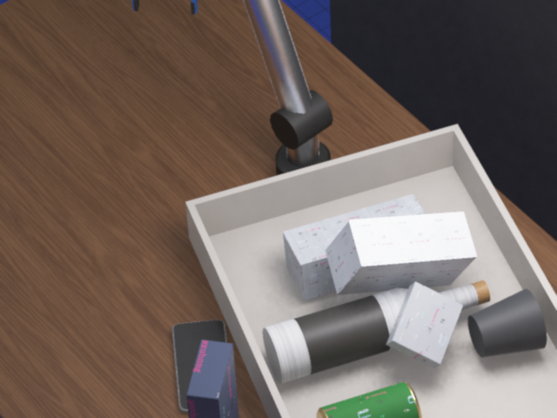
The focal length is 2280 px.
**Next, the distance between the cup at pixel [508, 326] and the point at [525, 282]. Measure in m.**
0.13 metres

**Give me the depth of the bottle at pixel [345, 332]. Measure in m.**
2.94 metres

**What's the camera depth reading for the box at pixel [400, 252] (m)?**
2.93 metres

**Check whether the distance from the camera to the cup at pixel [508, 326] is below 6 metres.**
yes

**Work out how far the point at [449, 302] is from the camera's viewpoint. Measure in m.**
2.95 metres

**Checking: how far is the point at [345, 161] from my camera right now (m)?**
3.14 metres

